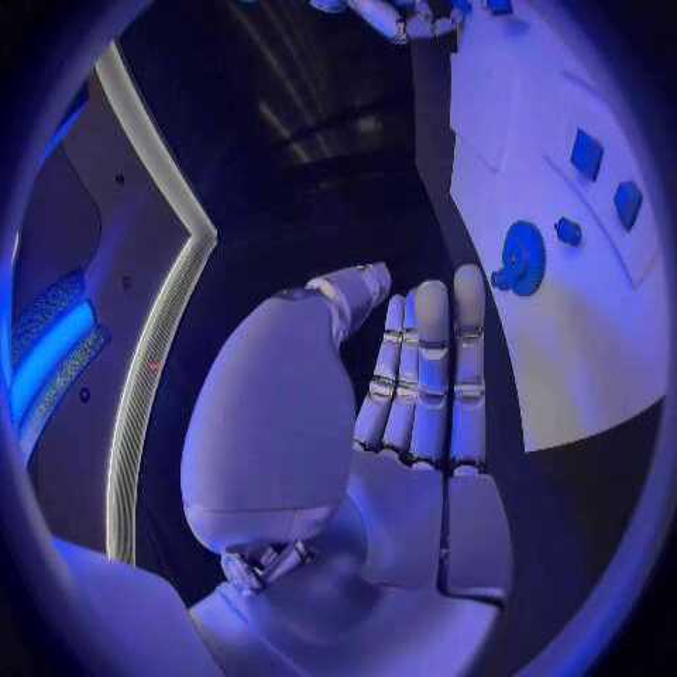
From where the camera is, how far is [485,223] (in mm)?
203

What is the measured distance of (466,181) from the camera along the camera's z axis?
0.772ft

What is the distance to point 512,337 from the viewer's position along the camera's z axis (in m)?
0.170

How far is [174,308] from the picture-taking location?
979 mm

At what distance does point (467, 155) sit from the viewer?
0.675 ft
